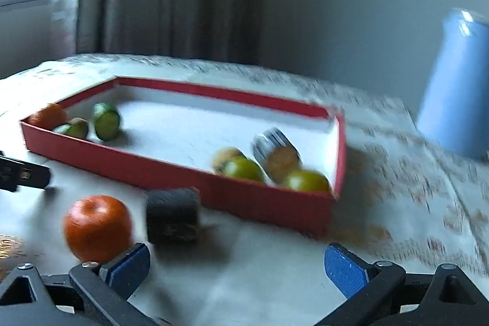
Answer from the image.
Question: Exceeds 6.6 centimeters in width: the dark cylindrical chunk at (171, 209)?
Answer: No

Question: Compute the depth of the red-walled tray at (175, 125) in camera coordinates. Round it. Tell me briefly.
Answer: The depth is 33 centimeters.

Question: depth from camera for the blue kettle at (461, 111)
Round it. Tell me briefly.
Answer: Close to 36 centimeters.

